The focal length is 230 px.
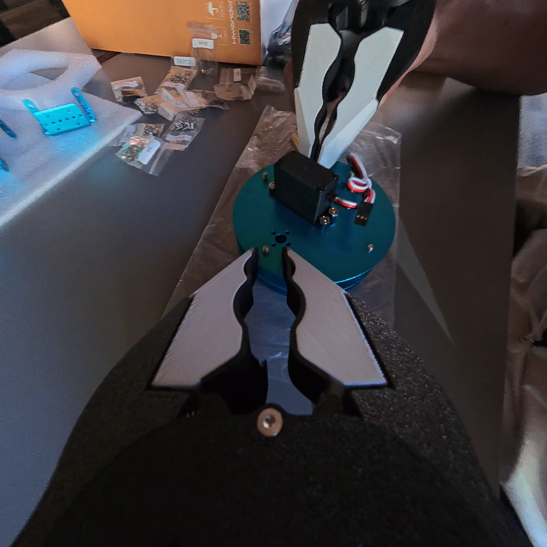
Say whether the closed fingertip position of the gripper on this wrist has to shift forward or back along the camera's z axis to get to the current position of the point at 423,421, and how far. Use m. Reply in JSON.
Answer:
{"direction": "back", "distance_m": 0.097}

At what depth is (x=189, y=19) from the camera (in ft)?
1.03

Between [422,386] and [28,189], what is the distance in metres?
0.35

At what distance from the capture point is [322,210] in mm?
156

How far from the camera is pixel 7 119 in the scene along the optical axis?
277 mm

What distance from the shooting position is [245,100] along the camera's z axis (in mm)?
312

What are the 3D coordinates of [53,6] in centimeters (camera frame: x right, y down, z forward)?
(-193.5, -234.7, 201.5)

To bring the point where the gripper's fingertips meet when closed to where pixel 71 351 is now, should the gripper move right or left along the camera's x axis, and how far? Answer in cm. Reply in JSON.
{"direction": "left", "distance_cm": 14.7}

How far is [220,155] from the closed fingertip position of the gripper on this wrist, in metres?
0.17

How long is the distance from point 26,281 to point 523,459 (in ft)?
1.57

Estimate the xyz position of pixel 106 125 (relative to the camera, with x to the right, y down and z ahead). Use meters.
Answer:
(-0.201, -0.177, 0.275)

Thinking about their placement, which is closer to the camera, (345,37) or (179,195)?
(345,37)

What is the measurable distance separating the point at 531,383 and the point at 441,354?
15.7 cm

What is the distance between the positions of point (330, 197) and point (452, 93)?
35.2 cm

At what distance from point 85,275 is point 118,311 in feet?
0.16

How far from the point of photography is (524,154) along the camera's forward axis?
1.40 meters

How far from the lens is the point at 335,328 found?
0.08 meters

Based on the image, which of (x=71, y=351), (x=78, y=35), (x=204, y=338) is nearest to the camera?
(x=204, y=338)

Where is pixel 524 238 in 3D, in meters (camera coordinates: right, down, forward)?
(0.388, -0.054, 0.355)

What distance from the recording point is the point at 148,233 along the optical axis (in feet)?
0.70

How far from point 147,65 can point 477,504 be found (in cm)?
52.4

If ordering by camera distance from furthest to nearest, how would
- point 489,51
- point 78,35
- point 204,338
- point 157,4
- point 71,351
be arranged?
1. point 78,35
2. point 157,4
3. point 489,51
4. point 71,351
5. point 204,338

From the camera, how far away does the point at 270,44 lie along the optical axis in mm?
336

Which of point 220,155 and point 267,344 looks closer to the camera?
point 267,344

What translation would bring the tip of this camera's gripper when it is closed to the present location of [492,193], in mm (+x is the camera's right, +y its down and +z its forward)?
(231, -70, 89)

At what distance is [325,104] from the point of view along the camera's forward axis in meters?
0.17

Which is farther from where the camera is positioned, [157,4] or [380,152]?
[157,4]
